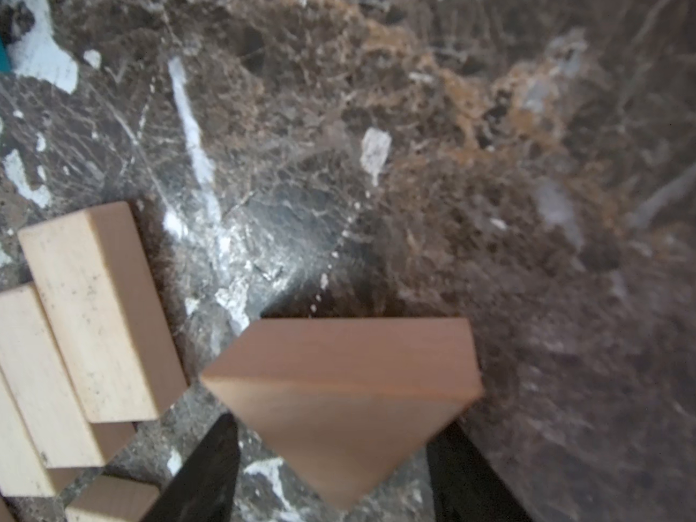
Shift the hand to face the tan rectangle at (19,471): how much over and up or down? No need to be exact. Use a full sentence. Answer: The gripper is lined up with the tan rectangle at (19,471) once it moves 11 cm to the left and 4 cm down.
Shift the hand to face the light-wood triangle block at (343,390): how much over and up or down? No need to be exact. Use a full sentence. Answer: The gripper is lined up with the light-wood triangle block at (343,390) once it moves 0 cm to the right and 3 cm up.
